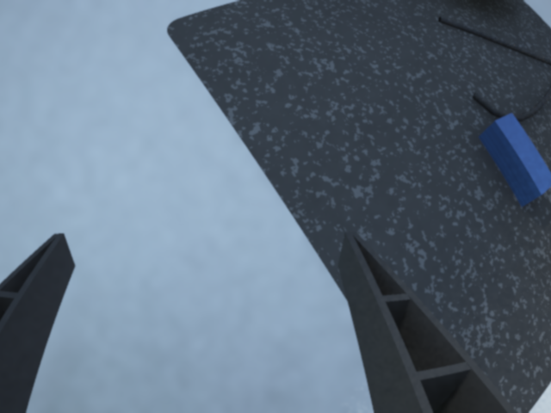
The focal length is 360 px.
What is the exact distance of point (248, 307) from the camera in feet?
0.447

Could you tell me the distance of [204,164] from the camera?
6.17 inches

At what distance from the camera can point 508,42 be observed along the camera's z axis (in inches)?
9.83

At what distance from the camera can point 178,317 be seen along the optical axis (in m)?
0.130

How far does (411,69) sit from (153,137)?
16.0cm

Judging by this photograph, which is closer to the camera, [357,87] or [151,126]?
[151,126]

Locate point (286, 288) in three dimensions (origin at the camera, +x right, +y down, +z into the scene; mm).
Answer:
(5, 33, 142)

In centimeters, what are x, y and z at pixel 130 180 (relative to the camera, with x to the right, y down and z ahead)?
(-6.3, -1.2, 14.8)

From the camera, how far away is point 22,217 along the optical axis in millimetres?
133

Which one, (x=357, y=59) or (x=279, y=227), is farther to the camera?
(x=357, y=59)

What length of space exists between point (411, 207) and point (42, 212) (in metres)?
0.170

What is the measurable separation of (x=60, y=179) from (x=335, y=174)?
127mm

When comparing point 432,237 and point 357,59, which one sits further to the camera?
point 357,59

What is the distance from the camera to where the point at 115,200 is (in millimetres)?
144

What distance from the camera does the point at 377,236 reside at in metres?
0.157

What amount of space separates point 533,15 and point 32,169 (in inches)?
18.74

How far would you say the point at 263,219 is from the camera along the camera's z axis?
151 mm
